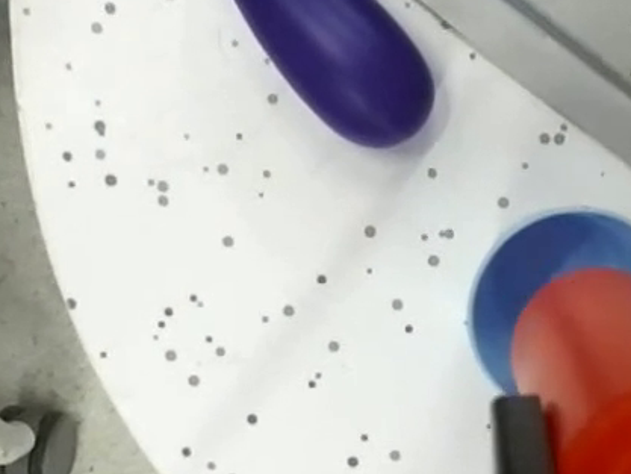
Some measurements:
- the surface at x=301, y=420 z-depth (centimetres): 31.8
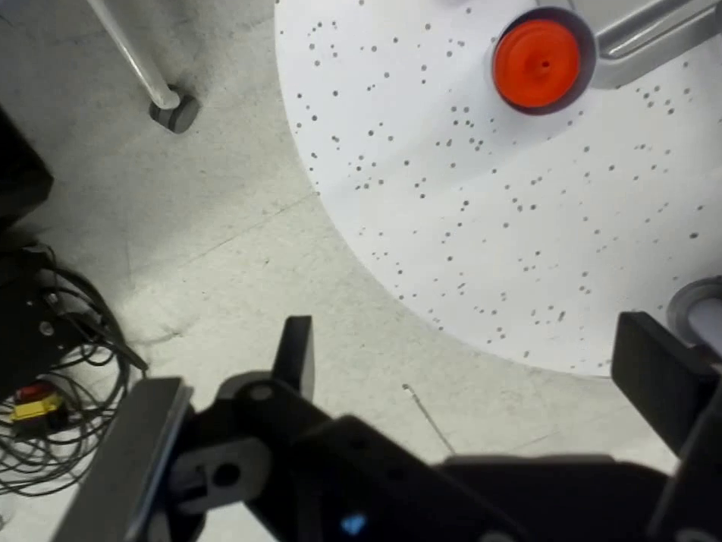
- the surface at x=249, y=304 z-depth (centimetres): 99.7
